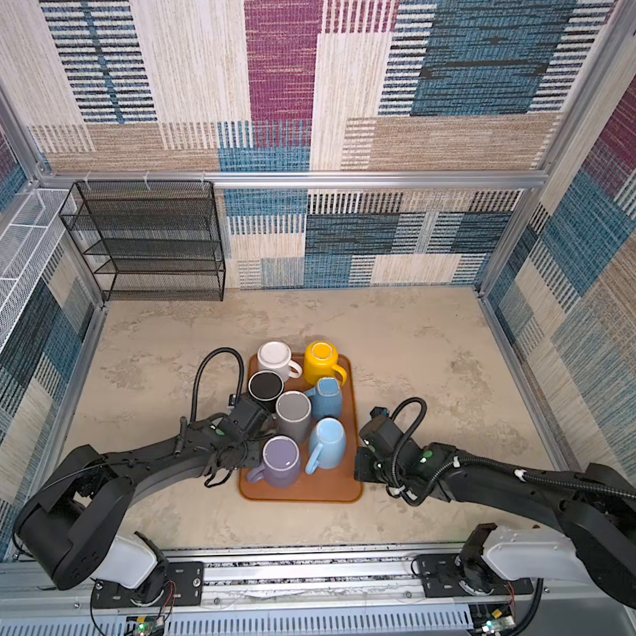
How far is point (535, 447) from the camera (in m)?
0.926
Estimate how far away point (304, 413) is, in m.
0.844
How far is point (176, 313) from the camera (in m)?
1.189
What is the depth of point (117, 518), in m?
0.451
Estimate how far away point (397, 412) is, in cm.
80.4
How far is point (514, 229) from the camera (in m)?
1.082
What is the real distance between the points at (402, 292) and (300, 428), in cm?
59.5
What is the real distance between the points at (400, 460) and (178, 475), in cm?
36.1
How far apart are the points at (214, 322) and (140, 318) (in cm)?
21.9
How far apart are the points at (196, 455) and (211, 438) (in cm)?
5.1
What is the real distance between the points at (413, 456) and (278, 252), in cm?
69.7
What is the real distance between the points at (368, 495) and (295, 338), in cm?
45.0
